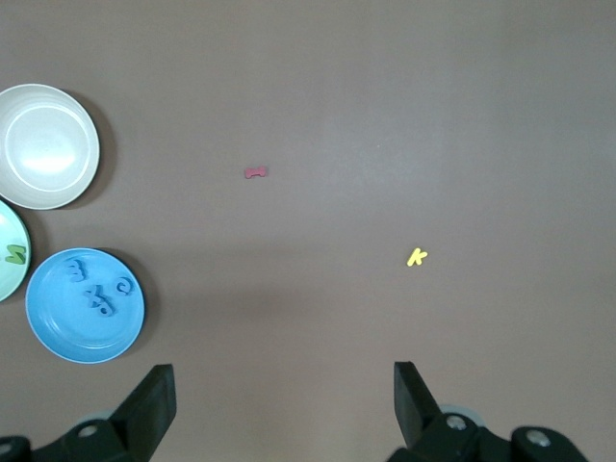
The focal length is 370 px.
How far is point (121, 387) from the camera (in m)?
0.665
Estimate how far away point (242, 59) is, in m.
0.601
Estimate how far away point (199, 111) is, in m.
0.610
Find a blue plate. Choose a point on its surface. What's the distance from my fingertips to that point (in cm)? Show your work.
Where the fingertips would meet: pixel (285, 368), depth ~ 16.4 cm
Blue plate: pixel (84, 297), depth ~ 63.7 cm
Forward = object depth - fingertip depth = 63.7 - 16.4 = 47.3 cm
Right of the fingertips ~ -37.9 cm
Down from the fingertips ~ 5.3 cm
Total distance = sqrt(forward**2 + right**2 + down**2) = sqrt(47.3**2 + (-37.9)**2 + 5.3**2) = 60.8 cm
